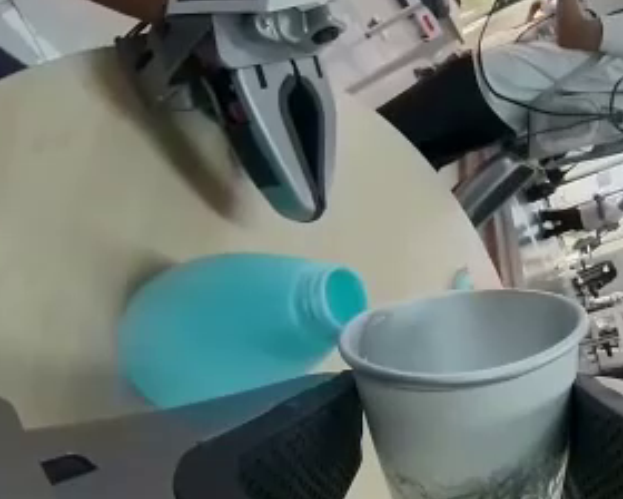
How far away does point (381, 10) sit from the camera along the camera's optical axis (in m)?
2.79

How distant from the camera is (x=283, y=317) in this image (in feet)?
0.47

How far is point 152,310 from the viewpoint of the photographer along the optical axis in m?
0.18

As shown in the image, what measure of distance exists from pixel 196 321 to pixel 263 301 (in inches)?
1.50

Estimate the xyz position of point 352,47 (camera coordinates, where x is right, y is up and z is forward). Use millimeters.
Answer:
(204, 1440, 2226)

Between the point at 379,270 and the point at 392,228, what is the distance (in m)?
0.07

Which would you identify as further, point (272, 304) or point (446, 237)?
point (446, 237)

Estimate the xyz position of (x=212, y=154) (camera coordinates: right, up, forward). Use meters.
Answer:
(-0.073, 0.066, 0.252)

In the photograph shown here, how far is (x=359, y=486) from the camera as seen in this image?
248mm

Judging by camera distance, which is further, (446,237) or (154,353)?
(446,237)

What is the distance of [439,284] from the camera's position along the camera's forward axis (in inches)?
17.70

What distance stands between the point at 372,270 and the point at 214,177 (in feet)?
0.59

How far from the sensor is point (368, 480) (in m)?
0.26

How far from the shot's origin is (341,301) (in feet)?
0.46

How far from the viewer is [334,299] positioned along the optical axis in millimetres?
137

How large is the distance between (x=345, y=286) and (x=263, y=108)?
0.11 m

